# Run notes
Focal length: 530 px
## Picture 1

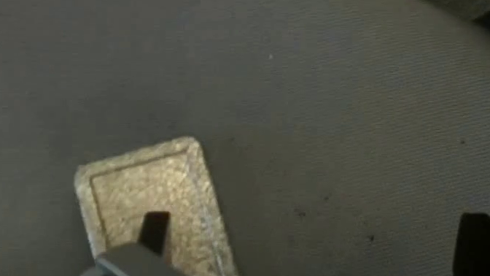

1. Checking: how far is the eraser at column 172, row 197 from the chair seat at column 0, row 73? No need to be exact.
90 mm
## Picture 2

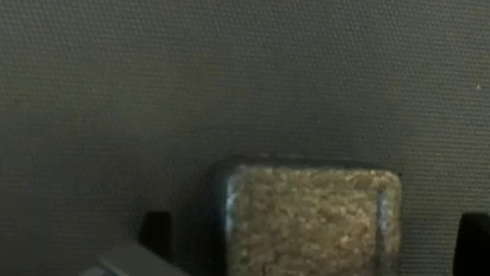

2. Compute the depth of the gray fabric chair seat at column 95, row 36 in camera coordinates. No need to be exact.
153 mm
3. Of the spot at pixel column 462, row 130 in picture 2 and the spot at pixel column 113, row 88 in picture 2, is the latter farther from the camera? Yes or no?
No
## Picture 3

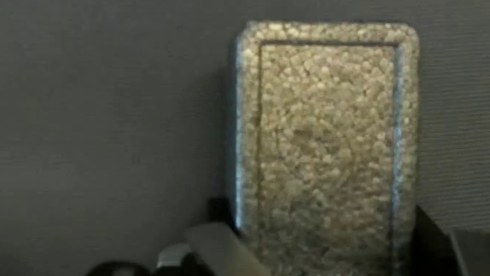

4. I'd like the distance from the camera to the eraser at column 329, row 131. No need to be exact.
139 mm
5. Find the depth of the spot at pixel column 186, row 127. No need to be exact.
179 mm
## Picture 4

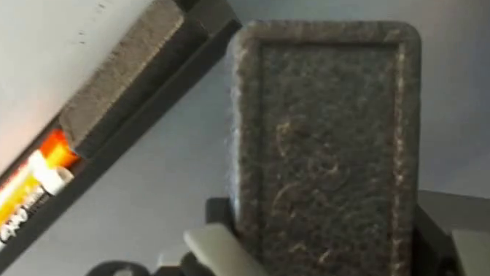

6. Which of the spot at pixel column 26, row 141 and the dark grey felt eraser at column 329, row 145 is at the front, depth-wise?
The dark grey felt eraser at column 329, row 145
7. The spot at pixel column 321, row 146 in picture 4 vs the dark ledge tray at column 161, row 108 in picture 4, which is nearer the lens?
The spot at pixel column 321, row 146 in picture 4
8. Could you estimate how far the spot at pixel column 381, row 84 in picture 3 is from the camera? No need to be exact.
142 mm
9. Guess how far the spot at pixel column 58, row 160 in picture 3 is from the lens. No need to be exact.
172 mm
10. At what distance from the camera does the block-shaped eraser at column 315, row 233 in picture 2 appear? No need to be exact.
146 mm
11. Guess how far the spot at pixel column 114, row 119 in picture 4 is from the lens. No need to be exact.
421 mm
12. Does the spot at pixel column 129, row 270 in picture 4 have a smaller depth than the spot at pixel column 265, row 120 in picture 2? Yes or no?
Yes
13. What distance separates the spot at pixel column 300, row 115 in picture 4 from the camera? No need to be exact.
141 mm
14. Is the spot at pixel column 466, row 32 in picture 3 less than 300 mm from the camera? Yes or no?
Yes
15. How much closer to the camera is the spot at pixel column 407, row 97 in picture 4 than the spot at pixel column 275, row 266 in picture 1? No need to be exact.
75 mm
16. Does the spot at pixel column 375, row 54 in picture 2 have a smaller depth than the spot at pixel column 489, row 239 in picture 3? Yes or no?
No
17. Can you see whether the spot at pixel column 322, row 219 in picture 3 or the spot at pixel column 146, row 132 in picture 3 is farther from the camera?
The spot at pixel column 146, row 132 in picture 3
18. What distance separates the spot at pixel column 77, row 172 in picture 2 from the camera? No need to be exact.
154 mm
